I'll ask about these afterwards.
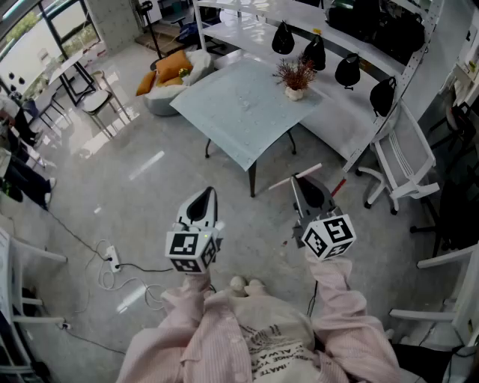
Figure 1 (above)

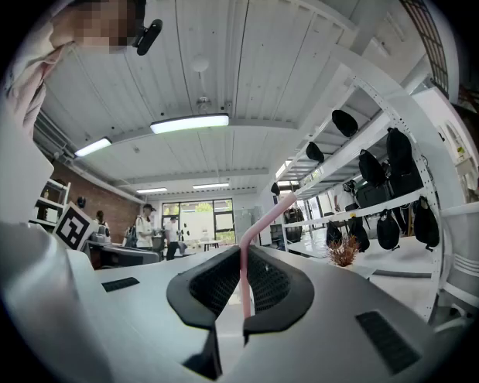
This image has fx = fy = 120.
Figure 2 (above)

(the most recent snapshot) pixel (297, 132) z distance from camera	2.06 m
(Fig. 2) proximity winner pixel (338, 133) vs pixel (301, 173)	Pixel (338, 133)
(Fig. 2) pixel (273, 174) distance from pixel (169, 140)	2.99 m
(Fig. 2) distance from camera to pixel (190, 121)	1.44 m
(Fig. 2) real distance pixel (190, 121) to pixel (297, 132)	1.97 m
